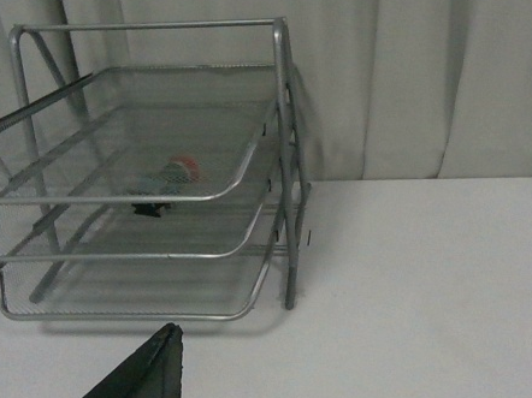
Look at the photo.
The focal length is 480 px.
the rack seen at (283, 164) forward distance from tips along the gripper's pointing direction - 37 centimeters
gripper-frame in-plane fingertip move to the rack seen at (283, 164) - left by 5 centimeters, then down by 12 centimeters
